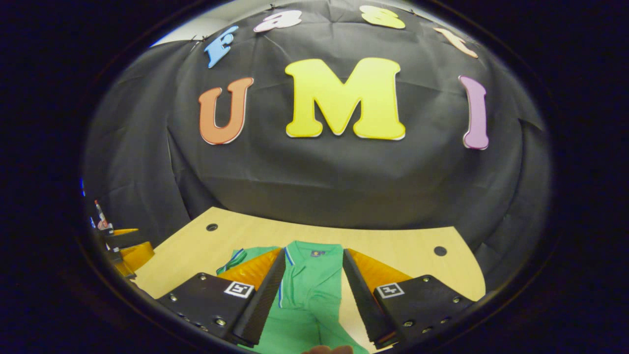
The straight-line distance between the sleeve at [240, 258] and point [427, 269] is 543 mm.
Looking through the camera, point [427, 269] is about 290 mm away.
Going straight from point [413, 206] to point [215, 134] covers 789 mm.
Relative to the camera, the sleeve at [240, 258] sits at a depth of 369 mm.
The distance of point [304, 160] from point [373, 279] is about 425 mm.
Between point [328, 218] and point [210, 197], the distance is 567 mm.
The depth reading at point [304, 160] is 475 mm.
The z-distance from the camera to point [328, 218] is 539 mm.
